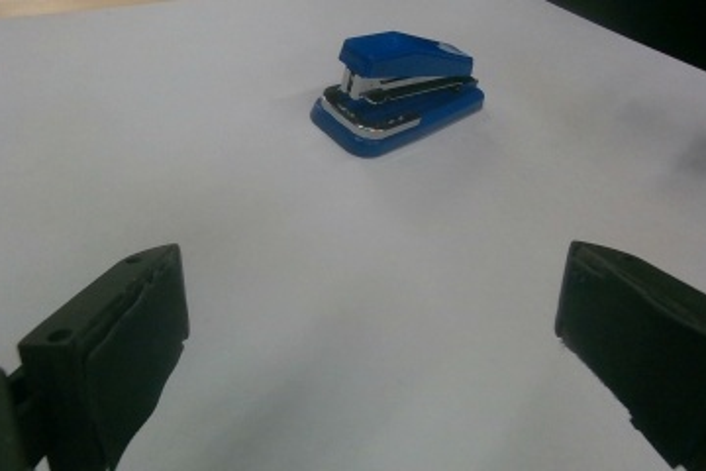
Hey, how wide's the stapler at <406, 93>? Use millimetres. That'd be about 68mm.
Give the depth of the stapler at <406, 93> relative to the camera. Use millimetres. 265mm from the camera.
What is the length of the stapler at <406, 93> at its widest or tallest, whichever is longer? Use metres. About 0.111m, I think.
